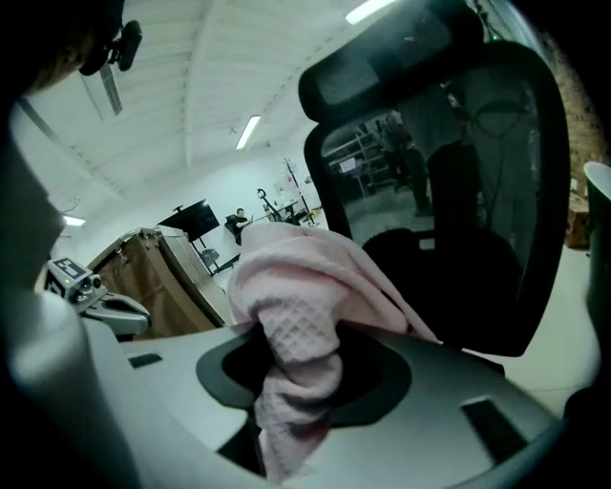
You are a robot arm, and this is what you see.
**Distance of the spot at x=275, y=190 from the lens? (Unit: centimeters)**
~438.3 cm

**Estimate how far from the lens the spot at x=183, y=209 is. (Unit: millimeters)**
~2496 mm

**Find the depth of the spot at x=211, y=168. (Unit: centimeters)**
~313.8 cm

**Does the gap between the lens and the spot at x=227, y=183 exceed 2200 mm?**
yes

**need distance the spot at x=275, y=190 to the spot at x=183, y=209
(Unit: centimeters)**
~267.6 cm

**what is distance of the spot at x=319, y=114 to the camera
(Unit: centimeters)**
~25.2 cm

